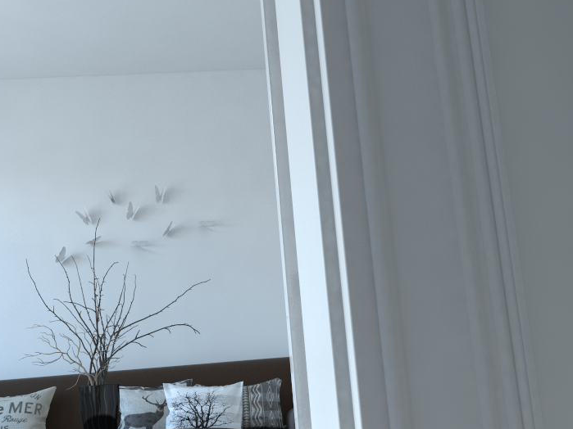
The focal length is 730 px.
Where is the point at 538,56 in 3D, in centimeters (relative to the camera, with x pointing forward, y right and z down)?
(84, 29, -18)

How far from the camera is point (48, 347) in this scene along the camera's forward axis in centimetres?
452

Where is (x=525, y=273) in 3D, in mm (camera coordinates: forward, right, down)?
(781, 257, 63)

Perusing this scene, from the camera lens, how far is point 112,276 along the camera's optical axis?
4656 mm

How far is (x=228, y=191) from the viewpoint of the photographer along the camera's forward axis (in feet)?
15.9

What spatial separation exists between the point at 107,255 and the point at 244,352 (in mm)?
1081

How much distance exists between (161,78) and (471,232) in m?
4.47

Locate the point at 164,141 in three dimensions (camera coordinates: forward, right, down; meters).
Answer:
(4.88, -0.82, -0.49)

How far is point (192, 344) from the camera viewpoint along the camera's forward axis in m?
4.62

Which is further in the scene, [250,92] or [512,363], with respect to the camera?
[250,92]

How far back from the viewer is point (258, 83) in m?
5.03

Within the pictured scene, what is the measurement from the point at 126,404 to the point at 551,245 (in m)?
3.61

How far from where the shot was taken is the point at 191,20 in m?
4.28

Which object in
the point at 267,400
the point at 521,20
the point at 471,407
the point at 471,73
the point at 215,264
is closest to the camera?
the point at 471,407

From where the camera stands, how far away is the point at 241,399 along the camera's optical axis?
4.07 metres

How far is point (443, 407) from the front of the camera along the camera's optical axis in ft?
2.26

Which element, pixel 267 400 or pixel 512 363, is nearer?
pixel 512 363

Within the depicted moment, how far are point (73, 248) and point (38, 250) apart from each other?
0.22 meters

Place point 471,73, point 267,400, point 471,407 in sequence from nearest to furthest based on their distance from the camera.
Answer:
point 471,407, point 471,73, point 267,400

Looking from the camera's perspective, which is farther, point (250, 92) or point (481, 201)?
point (250, 92)

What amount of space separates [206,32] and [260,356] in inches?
81.0

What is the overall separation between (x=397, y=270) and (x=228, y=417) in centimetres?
345

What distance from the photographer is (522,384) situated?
2.28ft
